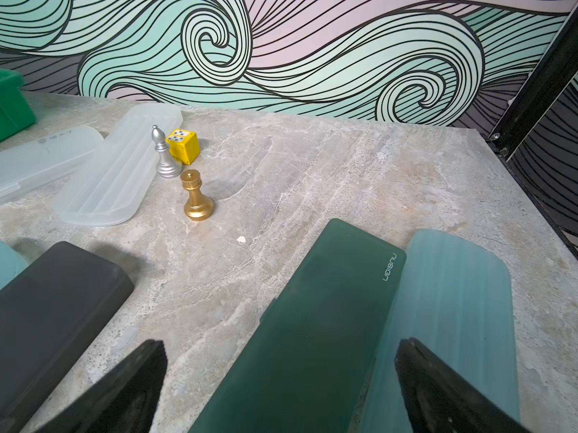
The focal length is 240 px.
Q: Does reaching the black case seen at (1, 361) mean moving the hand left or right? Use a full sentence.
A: To grasp the black case seen at (1, 361), the jaws have to slide left.
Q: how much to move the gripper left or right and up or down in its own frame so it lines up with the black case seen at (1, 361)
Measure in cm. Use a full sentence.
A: The in-plane displacement from the gripper axis to the black case seen at (1, 361) amounts to 16.5cm left and 5.2cm down.
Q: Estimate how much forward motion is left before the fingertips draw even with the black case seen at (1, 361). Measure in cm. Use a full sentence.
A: The black case seen at (1, 361) lies ahead of the gripper tips, along the gripper axis, by 3.0cm.
